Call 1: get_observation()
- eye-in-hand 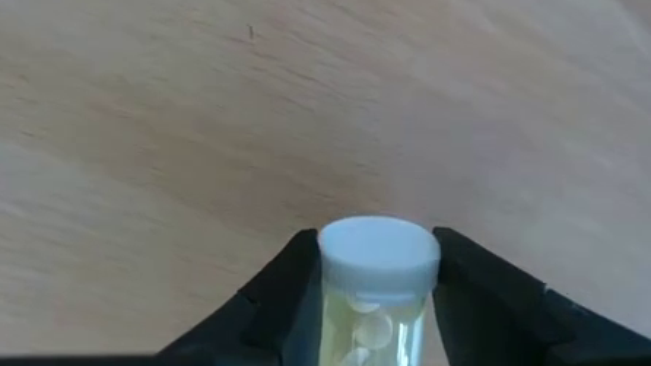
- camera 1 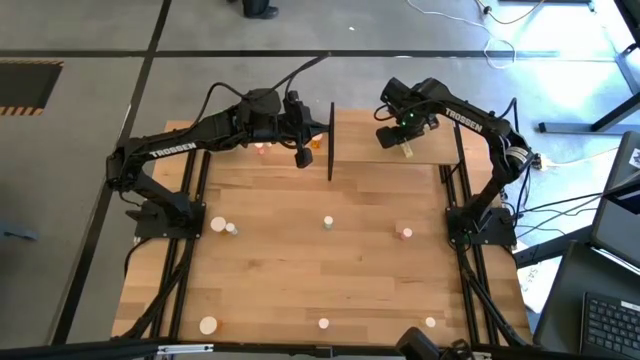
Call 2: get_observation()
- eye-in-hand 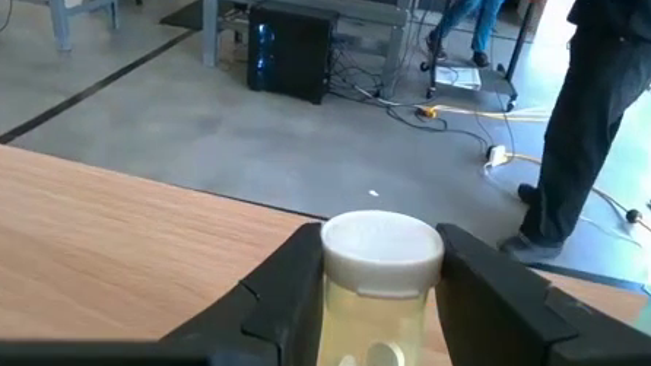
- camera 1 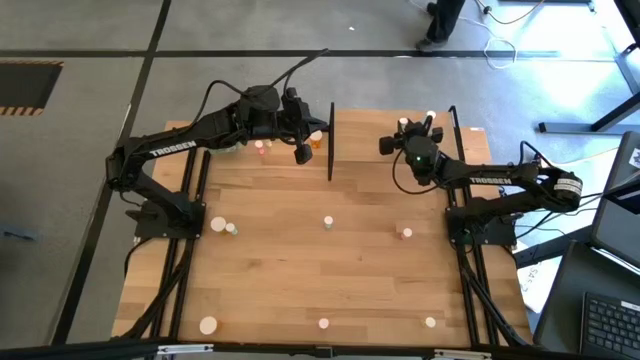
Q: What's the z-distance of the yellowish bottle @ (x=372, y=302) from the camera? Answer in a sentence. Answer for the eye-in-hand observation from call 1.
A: I'd estimate 9.8 cm.
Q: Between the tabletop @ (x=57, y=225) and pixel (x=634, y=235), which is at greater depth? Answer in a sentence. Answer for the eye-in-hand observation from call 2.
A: My answer is pixel (x=634, y=235).
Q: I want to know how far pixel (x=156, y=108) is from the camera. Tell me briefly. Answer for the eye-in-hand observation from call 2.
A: Depth: 259.7 cm.
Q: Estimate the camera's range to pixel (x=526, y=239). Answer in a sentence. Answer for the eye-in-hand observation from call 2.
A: I'd say 191.3 cm.
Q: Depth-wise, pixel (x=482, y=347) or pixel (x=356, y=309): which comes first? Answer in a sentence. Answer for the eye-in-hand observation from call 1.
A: Pixel (x=482, y=347) is closer to the camera.
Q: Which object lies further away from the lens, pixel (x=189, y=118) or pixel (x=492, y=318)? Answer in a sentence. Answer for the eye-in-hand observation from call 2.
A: That's pixel (x=189, y=118).
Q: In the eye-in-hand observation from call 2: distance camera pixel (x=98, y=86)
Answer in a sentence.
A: I'd say 276.6 cm.
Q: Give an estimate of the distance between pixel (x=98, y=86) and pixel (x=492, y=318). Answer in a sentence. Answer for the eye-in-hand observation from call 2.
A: That's roughly 307.1 cm.
